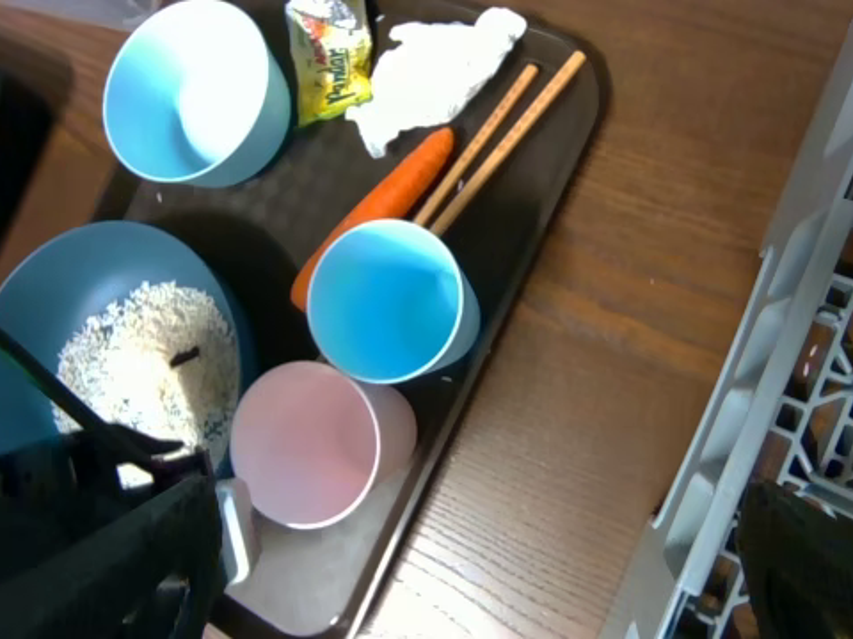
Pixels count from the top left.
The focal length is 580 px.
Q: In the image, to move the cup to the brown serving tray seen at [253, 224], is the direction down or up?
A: Down.
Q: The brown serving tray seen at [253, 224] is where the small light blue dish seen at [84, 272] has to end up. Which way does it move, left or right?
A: Right.
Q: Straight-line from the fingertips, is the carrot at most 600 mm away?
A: Yep.
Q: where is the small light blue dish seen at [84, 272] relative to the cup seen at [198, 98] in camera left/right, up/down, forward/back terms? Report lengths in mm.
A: Left: 70 mm, down: 120 mm, back: 12 mm.
